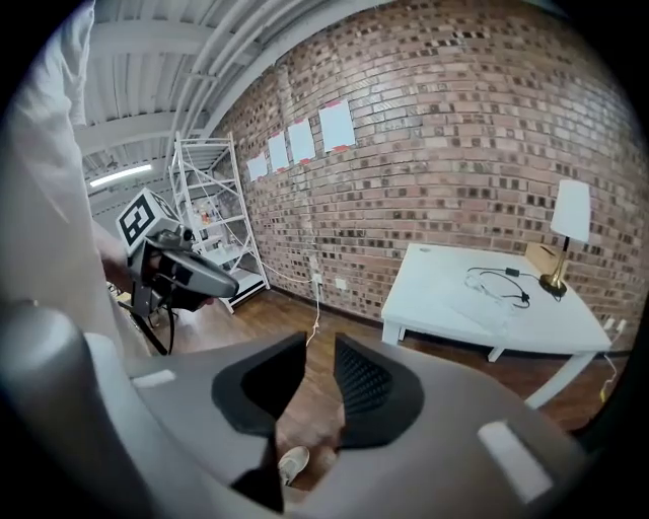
<question>Tell me how far it is between the white table at (x=446, y=304) and the point at (x=389, y=287).</question>
<answer>0.663 m</answer>
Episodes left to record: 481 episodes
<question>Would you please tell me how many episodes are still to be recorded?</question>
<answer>There are 481 episodes left to record.</answer>
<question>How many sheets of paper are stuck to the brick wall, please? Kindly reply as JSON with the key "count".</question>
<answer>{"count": 4}</answer>
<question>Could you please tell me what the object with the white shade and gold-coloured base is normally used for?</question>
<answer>It is a lamp, normally used to give light.</answer>
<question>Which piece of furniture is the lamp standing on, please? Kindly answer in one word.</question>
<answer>Table</answer>
